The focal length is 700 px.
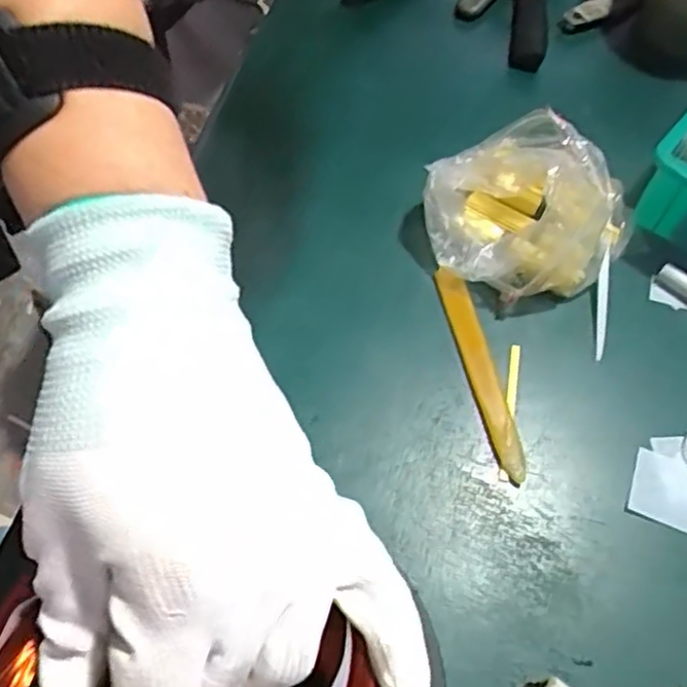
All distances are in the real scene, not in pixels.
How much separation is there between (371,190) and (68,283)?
368 millimetres

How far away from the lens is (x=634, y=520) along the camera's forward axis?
0.43 m

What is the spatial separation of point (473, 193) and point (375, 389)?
162mm

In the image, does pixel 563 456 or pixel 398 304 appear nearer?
pixel 563 456

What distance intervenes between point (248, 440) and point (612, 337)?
344mm

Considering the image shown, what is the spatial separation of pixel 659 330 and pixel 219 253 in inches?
14.60

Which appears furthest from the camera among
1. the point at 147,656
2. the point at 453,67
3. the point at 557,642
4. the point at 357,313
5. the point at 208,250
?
the point at 453,67

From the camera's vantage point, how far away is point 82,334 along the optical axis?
0.20 m

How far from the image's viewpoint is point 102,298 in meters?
0.20

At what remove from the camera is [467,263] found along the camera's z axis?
48.8 centimetres

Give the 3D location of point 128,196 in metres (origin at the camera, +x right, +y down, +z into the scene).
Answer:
(-0.062, -0.042, 0.202)

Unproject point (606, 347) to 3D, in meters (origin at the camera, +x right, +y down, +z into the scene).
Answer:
(0.182, 0.002, 0.483)

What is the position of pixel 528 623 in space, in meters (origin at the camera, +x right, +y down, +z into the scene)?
(0.105, 0.160, 0.399)

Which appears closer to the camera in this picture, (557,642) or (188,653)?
(188,653)

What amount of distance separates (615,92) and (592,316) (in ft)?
0.72

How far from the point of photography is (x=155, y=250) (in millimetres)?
205

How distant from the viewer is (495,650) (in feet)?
1.29

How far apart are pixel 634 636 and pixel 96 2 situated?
40.4 centimetres

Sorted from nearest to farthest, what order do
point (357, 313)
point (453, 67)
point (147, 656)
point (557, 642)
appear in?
1. point (147, 656)
2. point (557, 642)
3. point (357, 313)
4. point (453, 67)

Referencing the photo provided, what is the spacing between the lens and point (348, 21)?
0.62 meters

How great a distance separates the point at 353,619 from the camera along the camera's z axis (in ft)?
0.70

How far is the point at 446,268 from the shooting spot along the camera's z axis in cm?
49.9

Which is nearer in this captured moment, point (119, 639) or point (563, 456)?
point (119, 639)
